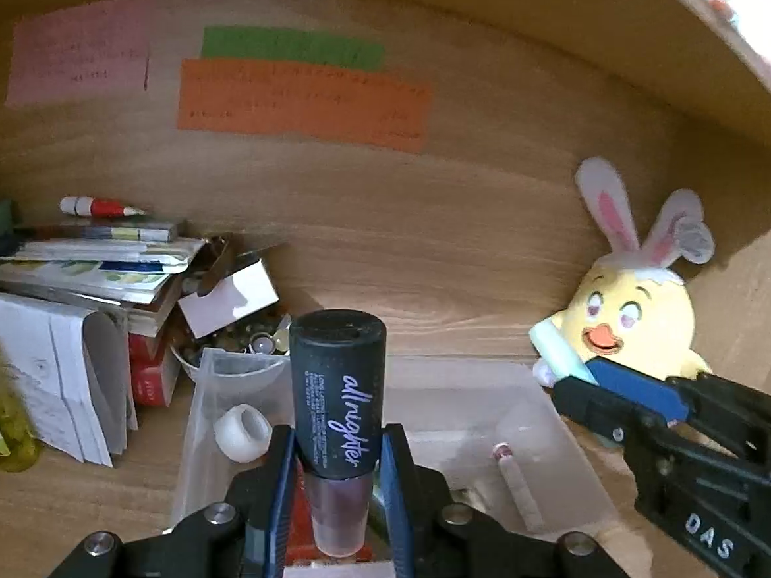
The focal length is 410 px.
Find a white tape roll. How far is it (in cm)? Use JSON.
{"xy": [242, 431], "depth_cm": 26.5}
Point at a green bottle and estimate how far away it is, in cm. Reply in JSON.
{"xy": [1, 410], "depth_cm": 21.1}
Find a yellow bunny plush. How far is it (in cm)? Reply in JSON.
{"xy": [627, 312], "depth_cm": 30.6}
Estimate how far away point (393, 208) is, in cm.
34.7
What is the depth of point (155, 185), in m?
0.306
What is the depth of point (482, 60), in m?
0.274
